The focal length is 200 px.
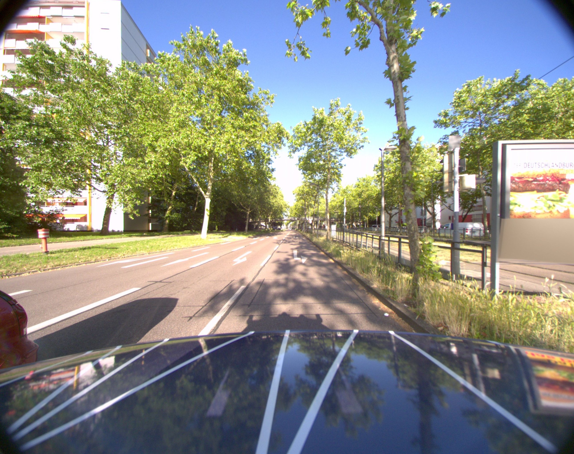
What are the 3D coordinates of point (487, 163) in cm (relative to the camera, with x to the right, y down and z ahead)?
(1781, -584, 1798)

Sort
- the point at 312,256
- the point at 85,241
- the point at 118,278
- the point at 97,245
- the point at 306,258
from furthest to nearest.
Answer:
the point at 85,241, the point at 97,245, the point at 312,256, the point at 306,258, the point at 118,278

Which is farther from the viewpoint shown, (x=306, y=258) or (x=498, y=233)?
(x=306, y=258)

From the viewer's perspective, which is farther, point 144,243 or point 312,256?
point 144,243

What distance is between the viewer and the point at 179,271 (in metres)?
8.34

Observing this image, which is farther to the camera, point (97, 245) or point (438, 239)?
point (438, 239)

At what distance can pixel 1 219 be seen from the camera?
1329 cm

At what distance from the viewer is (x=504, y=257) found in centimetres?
319

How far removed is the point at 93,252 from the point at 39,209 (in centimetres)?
817

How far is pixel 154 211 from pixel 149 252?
1401 inches

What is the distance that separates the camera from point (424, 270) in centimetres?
407

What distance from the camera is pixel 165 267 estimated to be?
9390 millimetres

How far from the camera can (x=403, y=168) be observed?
4.28 m

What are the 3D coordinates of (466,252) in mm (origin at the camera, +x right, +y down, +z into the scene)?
(3373, 442, 3822)

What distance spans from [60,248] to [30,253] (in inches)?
73.0

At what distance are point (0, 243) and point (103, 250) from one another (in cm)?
640

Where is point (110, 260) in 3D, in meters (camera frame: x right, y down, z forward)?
(-9.53, 1.66, 10.81)

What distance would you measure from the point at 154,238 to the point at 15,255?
34.1 ft

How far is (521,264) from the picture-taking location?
3193 mm

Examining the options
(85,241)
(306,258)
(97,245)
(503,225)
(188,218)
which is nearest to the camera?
(503,225)

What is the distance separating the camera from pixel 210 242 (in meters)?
20.8

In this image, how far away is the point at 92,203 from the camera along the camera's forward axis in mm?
34418

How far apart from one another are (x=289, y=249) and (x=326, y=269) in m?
7.50
